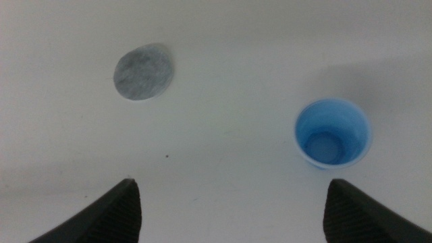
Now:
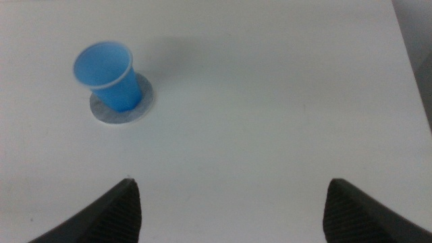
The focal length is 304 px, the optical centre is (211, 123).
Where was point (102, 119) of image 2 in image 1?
[127, 96]
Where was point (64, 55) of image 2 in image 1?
[82, 39]
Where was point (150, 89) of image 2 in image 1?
[167, 60]
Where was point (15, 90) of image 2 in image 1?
[45, 80]
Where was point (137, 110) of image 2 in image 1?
[158, 83]
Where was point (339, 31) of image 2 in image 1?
out of view
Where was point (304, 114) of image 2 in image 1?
[322, 62]
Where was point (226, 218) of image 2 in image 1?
[255, 174]
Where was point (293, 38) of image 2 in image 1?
out of view
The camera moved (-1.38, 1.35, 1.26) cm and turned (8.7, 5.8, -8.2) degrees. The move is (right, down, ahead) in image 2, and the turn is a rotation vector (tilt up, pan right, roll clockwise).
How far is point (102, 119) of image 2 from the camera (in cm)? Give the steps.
Same point in image 1: (127, 96)
Lens distortion: small
Without the rotation = (127, 96) rotated by (-8.7, -5.8, 8.2) degrees = (95, 128)
Parallax in y = 128 − 119 = 9 px, too small to triangulate
Estimated depth ≈ 41.3 cm
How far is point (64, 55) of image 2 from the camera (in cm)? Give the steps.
Same point in image 1: (82, 39)
Lens distortion: small
Without the rotation = (82, 39) rotated by (-8.7, -5.8, 8.2) degrees = (60, 64)
Parallax in y = 64 − 55 = 9 px, too small to triangulate
Estimated depth ≈ 49.3 cm
